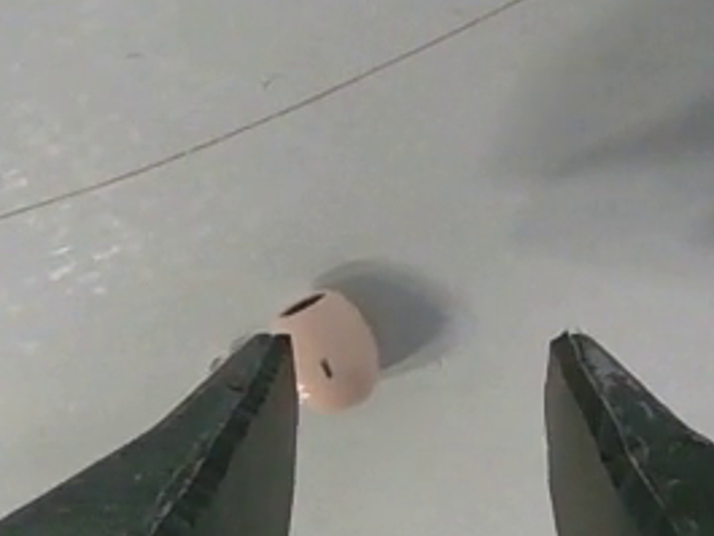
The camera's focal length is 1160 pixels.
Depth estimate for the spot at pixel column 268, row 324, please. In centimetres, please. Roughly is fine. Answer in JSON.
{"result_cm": 19}
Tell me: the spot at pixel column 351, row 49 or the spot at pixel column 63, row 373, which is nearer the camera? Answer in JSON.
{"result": "spot at pixel column 351, row 49"}
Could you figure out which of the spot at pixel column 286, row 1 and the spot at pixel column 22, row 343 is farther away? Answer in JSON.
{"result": "spot at pixel column 22, row 343"}
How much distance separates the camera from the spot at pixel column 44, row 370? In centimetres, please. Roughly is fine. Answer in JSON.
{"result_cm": 21}
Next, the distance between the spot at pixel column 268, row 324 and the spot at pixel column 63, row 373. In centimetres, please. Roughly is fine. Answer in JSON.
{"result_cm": 4}
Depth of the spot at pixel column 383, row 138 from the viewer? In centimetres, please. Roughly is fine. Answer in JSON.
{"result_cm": 16}
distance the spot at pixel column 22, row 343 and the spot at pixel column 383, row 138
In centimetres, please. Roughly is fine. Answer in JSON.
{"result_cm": 8}
